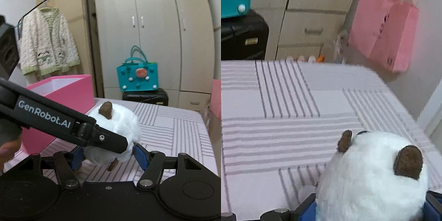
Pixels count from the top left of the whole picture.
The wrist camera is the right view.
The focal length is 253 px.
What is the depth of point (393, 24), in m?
0.853
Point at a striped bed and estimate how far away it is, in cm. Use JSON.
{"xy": [248, 121], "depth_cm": 26.2}
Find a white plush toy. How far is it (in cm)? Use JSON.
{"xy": [371, 194], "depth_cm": 11.7}
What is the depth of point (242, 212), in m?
0.189
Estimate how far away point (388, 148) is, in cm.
12.9
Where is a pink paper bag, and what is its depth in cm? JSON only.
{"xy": [385, 30], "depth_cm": 89.2}
